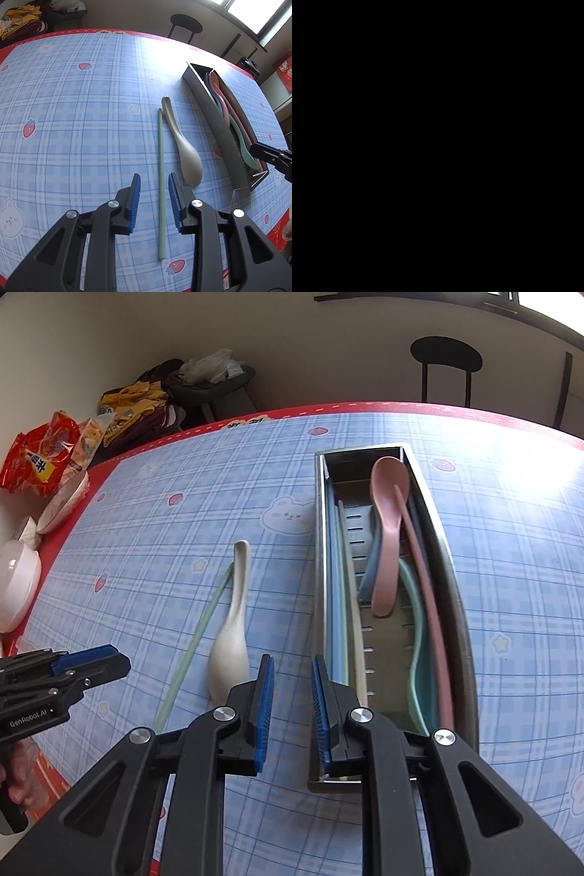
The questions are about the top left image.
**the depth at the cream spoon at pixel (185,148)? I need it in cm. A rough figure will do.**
Roughly 20 centimetres.

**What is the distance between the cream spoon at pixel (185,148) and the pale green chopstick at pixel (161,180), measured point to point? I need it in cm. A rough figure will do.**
About 6 centimetres, straight-line.

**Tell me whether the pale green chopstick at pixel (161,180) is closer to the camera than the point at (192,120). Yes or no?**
Yes

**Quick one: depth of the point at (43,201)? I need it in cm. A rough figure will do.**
It's about 13 centimetres away.

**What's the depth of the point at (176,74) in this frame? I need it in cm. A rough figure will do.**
It's 29 centimetres away.

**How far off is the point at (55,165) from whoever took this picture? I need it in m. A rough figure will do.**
0.15 metres, roughly.

